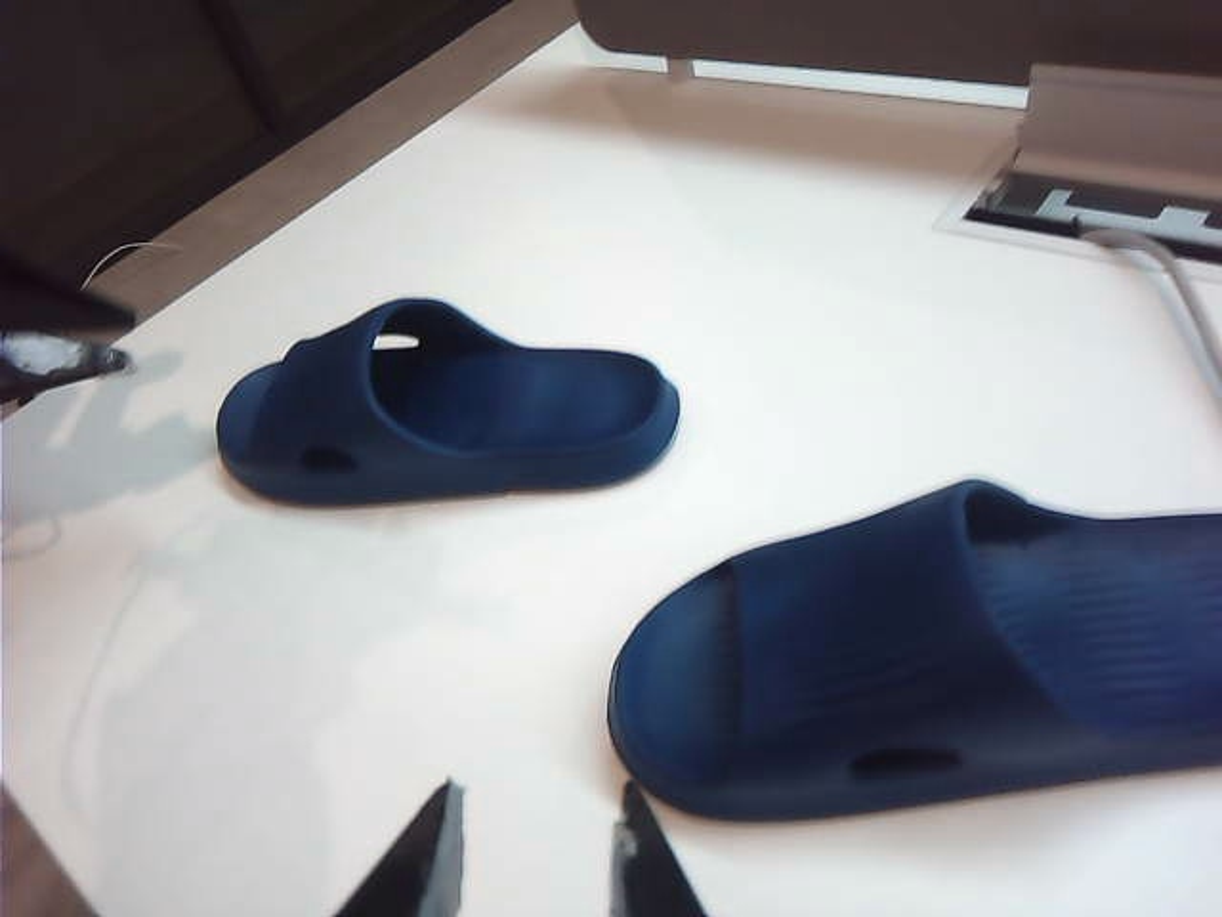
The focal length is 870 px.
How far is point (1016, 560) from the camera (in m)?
0.342
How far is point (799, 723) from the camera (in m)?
0.295
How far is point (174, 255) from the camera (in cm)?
255.3
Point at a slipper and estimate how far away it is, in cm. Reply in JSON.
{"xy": [969, 640], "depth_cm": 26.8}
